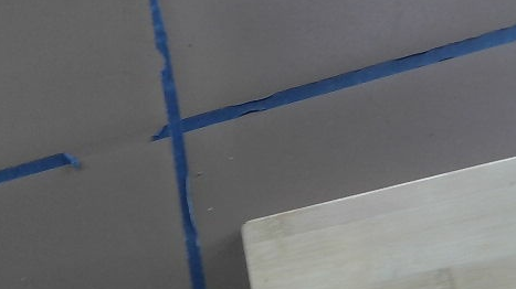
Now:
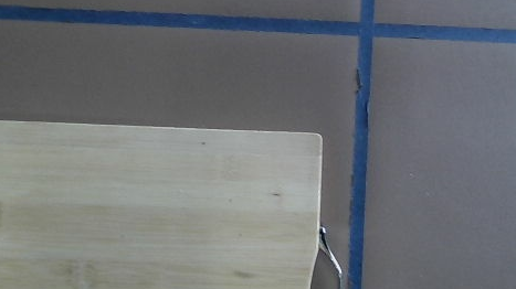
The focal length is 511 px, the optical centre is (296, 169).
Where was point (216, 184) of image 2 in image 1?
out of view
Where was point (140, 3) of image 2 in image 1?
out of view
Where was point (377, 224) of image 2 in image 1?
out of view
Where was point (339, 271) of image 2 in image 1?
out of view
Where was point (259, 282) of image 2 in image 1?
out of view
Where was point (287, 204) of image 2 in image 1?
out of view
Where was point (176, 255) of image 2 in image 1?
out of view
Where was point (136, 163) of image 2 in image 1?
out of view
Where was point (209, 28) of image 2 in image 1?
out of view
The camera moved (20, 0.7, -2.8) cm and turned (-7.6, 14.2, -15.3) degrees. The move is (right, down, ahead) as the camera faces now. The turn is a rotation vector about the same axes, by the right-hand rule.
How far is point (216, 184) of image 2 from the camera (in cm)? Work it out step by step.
In image 1: out of view, so can't triangulate
Depth ~ 35.5 cm
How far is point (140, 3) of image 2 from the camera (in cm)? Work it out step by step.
In image 1: out of view, so can't triangulate
Depth ~ 36.8 cm
